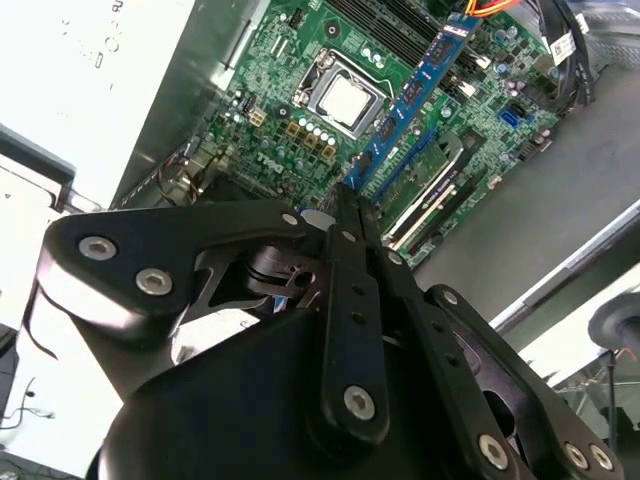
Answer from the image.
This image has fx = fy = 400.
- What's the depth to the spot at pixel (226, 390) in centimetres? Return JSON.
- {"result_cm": 6.5}
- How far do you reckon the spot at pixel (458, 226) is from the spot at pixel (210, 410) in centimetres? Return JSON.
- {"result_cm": 35.2}
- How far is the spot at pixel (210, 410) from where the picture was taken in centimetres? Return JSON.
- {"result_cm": 6.1}
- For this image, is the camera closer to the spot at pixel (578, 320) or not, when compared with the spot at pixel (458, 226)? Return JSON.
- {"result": false}
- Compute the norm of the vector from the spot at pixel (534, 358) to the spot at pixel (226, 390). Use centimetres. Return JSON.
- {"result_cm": 52.1}
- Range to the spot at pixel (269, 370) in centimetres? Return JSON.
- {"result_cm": 7.3}
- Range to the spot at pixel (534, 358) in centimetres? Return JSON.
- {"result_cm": 48.6}
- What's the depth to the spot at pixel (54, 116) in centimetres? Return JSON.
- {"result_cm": 20.5}
